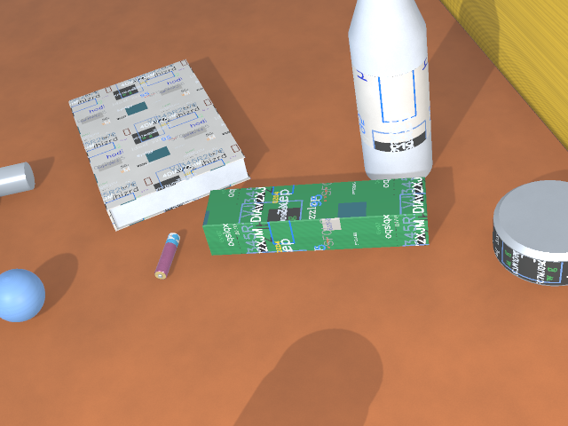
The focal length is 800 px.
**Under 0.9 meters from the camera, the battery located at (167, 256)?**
Yes.

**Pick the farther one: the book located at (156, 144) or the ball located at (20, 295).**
Out of the book located at (156, 144) and the ball located at (20, 295), the one further from the camera is the book.

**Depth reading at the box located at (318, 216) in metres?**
The box located at (318, 216) has a depth from the camera of 0.630 meters.

